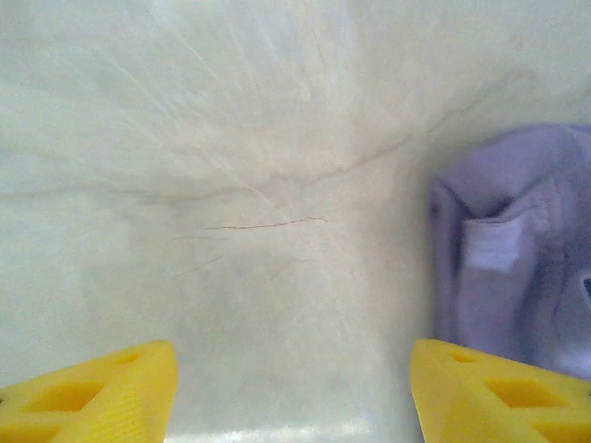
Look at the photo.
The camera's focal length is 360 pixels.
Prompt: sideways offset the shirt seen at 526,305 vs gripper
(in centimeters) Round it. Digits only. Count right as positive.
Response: 10

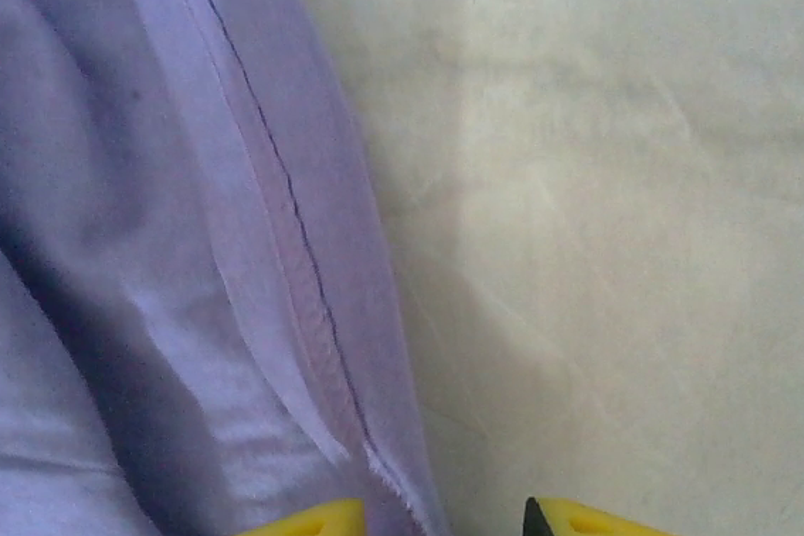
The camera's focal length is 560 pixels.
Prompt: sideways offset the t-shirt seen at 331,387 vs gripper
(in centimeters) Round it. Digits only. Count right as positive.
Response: -2

